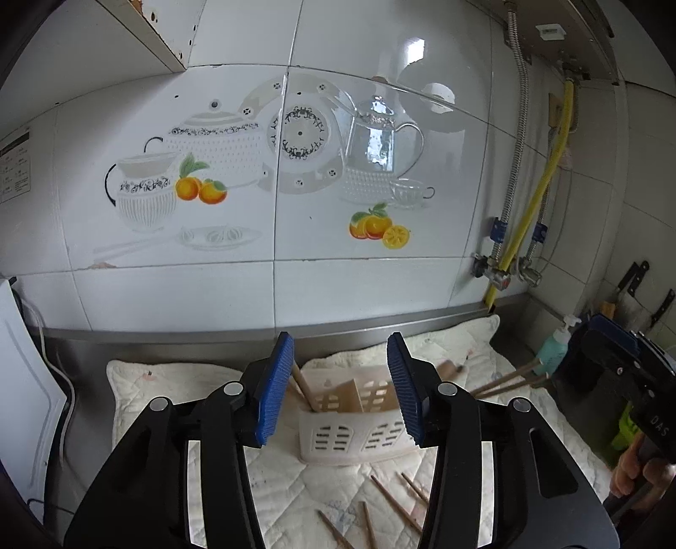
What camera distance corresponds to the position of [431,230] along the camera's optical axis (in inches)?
15.51

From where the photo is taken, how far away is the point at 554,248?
1.660ft

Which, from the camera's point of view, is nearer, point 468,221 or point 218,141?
point 218,141

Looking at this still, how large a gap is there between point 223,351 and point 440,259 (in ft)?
1.243

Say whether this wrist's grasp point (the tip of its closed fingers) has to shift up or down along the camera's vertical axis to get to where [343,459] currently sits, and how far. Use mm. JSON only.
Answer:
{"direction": "down", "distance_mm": 211}

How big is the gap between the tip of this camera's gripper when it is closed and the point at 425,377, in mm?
56

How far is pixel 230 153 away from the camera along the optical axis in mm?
257

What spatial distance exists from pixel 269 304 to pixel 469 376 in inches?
16.29

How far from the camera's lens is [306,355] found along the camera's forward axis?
1.280ft

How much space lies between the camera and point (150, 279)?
11.19 inches

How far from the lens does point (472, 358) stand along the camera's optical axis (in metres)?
0.505

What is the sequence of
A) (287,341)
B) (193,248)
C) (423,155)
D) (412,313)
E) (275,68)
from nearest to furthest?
(287,341) < (275,68) < (193,248) < (423,155) < (412,313)

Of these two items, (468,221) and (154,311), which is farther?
(468,221)

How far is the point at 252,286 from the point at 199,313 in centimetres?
9.2

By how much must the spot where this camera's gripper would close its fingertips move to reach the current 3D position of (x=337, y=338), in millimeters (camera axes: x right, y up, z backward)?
(-5, -68, -265)

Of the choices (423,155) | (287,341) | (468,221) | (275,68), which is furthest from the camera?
(468,221)

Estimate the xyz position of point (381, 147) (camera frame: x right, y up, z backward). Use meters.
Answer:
(0.053, 0.165, -0.311)

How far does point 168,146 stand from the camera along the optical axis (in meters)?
0.226

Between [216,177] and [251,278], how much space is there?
14.0 centimetres

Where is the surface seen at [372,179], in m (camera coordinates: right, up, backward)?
(0.041, 0.124, -0.328)

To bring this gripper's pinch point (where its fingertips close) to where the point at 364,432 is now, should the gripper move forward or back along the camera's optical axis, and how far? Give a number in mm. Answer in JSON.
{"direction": "forward", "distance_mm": 115}

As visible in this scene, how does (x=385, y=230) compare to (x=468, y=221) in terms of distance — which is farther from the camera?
(x=468, y=221)

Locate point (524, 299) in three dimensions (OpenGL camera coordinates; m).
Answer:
(0.484, -0.070, -0.560)

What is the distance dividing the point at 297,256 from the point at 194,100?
24.3cm

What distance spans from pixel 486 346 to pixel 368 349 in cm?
33.5

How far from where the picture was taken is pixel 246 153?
264 mm

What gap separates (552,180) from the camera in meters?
0.453
